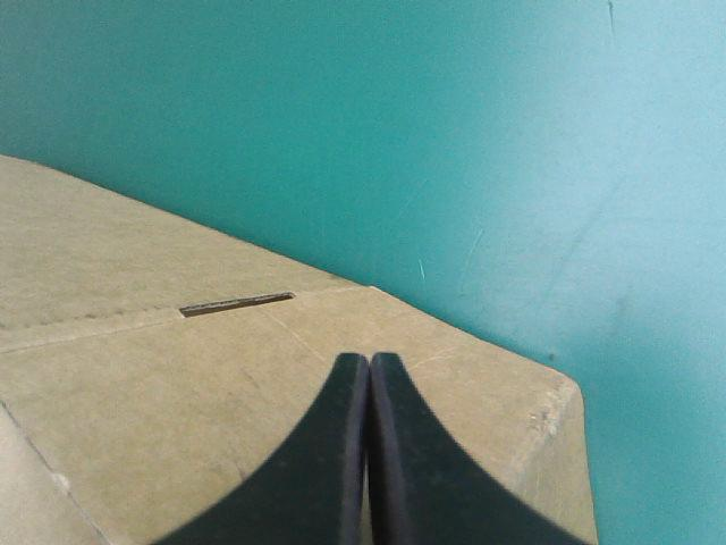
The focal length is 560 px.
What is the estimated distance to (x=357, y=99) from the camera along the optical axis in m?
0.32

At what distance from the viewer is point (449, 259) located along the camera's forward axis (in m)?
0.29

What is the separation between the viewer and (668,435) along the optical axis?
235 millimetres

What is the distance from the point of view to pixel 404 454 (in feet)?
0.26

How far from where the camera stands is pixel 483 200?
0.28 meters

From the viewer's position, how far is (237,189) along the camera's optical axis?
354mm

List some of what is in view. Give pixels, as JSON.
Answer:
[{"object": "cover", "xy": [261, 375]}]

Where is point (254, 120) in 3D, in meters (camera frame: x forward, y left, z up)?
(0.355, 0.068, 0.079)

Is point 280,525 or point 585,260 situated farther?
point 585,260

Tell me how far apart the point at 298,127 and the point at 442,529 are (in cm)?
29.9

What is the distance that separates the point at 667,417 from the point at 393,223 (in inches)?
6.07

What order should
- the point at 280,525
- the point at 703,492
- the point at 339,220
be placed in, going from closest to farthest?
the point at 280,525 < the point at 703,492 < the point at 339,220

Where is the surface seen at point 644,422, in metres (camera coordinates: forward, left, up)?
(0.239, -0.120, -0.075)

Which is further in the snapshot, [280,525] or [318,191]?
[318,191]

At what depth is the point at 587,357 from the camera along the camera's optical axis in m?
0.25

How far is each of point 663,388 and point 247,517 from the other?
0.23 metres

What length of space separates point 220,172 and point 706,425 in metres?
0.29

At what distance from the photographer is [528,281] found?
268 millimetres
